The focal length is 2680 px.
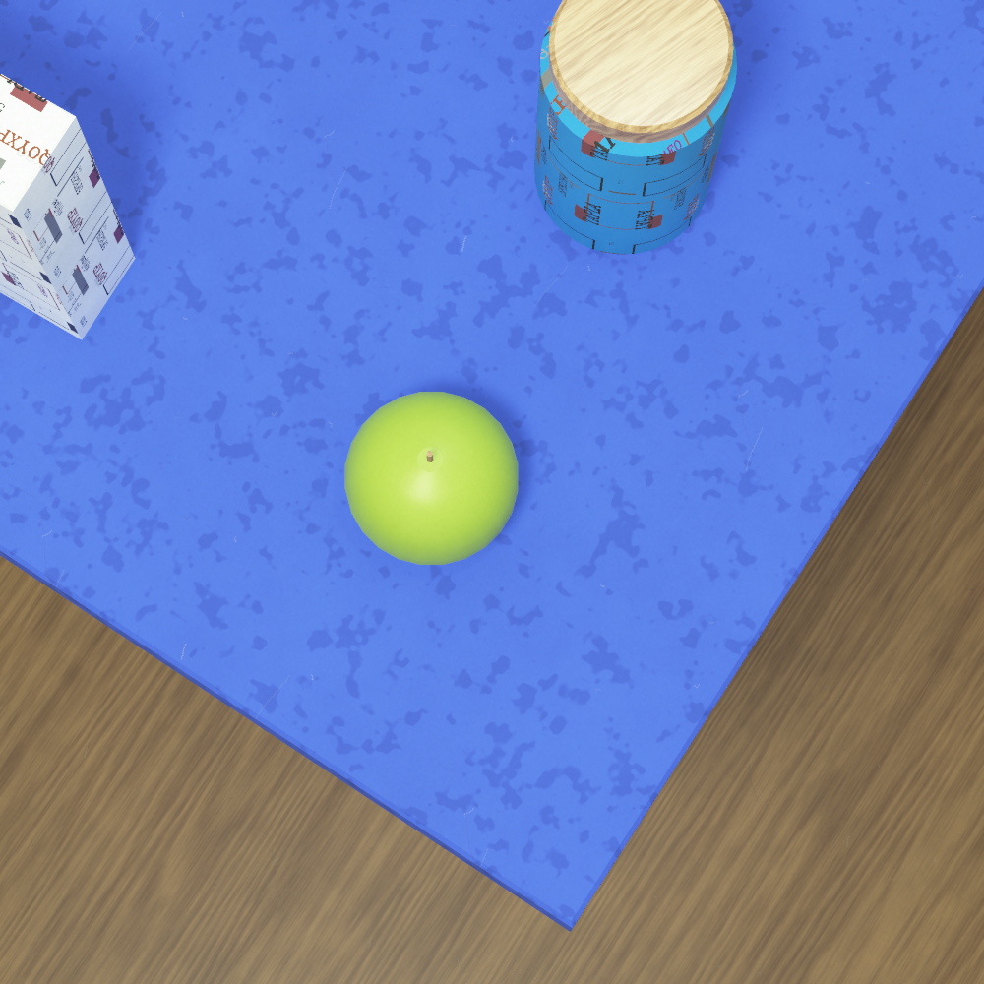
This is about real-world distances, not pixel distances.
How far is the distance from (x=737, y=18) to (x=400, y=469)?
268 mm

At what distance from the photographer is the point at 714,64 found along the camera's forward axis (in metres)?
1.004

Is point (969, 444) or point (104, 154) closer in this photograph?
point (104, 154)

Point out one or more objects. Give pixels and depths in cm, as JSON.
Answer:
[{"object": "jar", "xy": [631, 117], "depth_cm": 99.9}]

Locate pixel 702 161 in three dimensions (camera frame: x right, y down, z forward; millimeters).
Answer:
(83, -130, 1056)

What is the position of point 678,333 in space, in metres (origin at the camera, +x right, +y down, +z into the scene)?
(0.079, -0.067, 1.135)

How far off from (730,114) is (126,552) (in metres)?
0.320

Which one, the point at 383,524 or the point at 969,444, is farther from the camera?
the point at 969,444

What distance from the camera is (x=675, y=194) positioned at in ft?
3.519

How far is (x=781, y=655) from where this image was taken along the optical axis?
2.008 m

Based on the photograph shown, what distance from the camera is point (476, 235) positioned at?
1144 millimetres

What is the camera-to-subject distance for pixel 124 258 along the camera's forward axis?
112.6 centimetres

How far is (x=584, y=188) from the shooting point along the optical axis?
106.9 centimetres

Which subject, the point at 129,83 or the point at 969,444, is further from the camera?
the point at 969,444

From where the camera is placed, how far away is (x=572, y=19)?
100.8 centimetres

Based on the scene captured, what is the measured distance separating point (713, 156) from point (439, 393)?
0.478 feet

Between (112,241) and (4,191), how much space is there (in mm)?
132

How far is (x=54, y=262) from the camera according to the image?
1.042 meters
